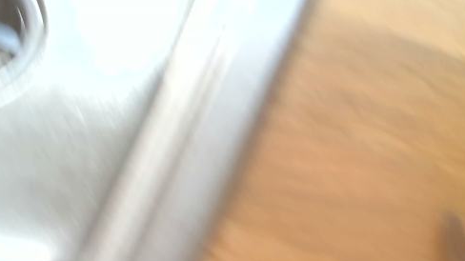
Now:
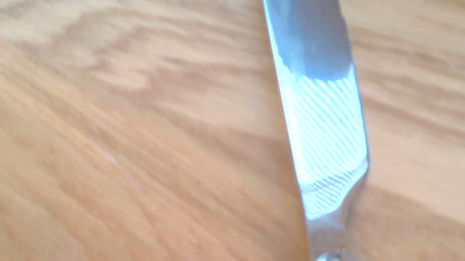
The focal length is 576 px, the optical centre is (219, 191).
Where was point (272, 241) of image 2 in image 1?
out of view
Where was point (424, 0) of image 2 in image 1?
out of view
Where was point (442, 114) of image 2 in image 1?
out of view
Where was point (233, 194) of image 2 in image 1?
out of view
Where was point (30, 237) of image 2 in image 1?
out of view
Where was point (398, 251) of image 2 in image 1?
out of view
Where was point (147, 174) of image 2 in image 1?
out of view
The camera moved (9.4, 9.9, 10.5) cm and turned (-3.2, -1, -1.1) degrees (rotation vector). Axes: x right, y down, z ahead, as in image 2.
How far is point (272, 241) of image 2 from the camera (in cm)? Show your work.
Same point in image 1: out of view, so can't triangulate
Depth ≈ 14.9 cm
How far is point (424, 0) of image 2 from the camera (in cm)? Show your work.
Same point in image 1: out of view, so can't triangulate
Depth ≈ 14.7 cm
